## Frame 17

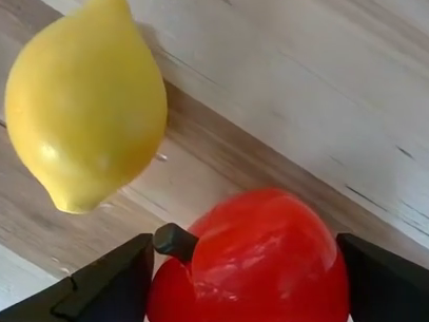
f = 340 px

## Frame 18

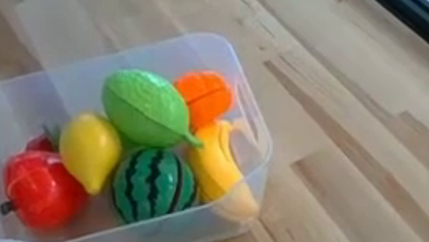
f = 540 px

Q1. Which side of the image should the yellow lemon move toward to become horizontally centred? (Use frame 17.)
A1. right

